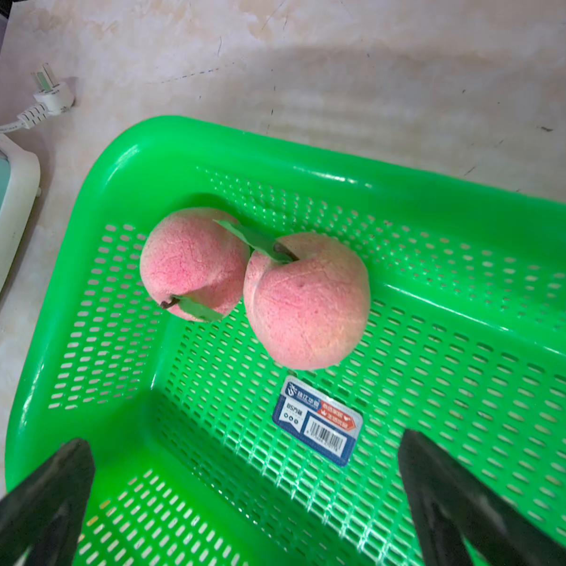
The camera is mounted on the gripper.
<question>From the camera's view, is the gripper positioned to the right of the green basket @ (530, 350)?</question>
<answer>No</answer>
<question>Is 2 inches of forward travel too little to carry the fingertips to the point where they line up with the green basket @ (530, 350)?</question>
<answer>Yes</answer>
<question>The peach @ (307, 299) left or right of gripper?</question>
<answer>Right</answer>
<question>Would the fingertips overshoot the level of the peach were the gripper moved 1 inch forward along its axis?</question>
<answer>No</answer>
